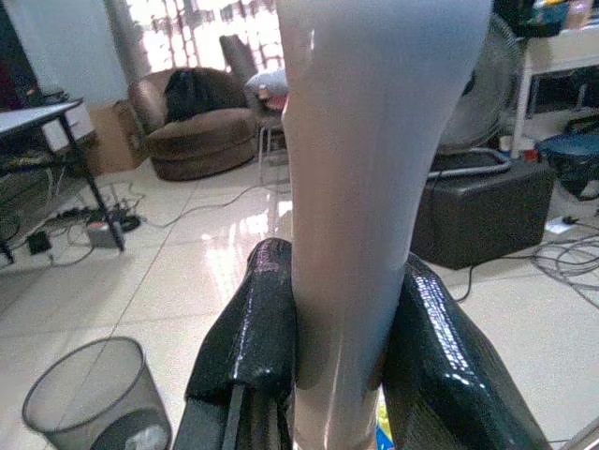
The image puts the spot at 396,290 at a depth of 6.8cm.
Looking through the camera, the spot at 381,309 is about 6.7cm away.
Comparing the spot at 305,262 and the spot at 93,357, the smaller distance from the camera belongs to the spot at 305,262.
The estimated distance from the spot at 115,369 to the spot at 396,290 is 96.5cm.
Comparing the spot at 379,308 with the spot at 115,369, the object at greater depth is the spot at 115,369.
